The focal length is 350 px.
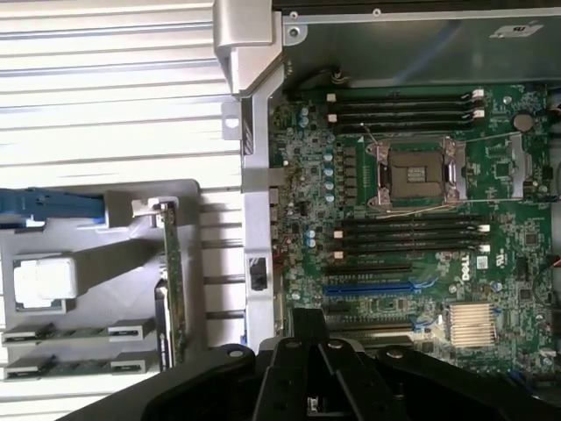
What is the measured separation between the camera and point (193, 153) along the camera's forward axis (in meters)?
0.379

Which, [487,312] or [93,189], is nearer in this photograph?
[487,312]

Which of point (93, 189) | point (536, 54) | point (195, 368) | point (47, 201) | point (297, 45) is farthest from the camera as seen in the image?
point (93, 189)

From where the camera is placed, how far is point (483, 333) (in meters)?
0.355

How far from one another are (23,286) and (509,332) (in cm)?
51.5

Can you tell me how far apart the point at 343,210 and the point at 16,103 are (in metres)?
0.379

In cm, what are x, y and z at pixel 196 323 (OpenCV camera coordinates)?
(-9.1, 11.9, 37.6)

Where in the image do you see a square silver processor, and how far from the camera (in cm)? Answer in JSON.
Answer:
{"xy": [42, 281], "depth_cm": 23.5}

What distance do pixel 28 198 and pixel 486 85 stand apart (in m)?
0.423

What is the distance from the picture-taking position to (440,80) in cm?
34.5

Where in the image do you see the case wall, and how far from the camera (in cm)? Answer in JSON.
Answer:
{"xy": [264, 216], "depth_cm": 20.7}

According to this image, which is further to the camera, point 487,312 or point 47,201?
point 487,312

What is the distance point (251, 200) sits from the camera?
0.679 ft

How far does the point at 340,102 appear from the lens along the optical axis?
0.348 meters

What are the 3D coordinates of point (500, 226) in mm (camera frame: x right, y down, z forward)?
(230, 13, 356)

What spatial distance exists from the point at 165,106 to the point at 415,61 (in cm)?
25.8

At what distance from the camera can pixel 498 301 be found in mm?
359

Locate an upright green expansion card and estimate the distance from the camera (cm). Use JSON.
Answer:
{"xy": [173, 281], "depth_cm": 31.0}

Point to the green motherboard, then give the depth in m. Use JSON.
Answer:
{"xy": [518, 238], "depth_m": 0.356}

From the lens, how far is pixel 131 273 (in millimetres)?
372

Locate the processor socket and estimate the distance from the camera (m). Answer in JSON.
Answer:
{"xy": [416, 171], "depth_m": 0.355}

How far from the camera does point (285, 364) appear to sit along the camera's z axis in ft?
0.308
